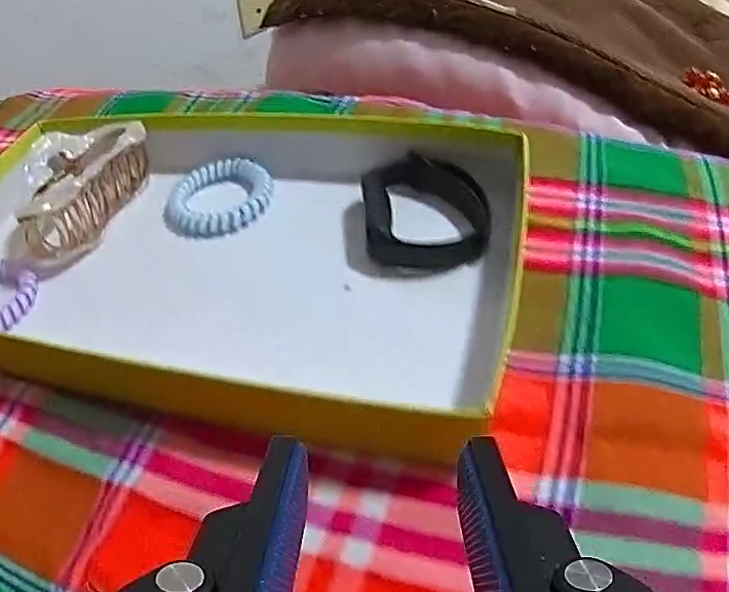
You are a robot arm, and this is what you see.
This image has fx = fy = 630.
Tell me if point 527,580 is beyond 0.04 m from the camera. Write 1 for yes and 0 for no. 1
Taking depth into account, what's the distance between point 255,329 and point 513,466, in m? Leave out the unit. 0.109
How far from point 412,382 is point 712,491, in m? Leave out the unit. 0.109
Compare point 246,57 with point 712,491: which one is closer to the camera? point 712,491
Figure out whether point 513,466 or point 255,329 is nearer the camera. point 513,466
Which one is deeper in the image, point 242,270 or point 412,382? point 242,270
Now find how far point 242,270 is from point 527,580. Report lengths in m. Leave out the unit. 0.205
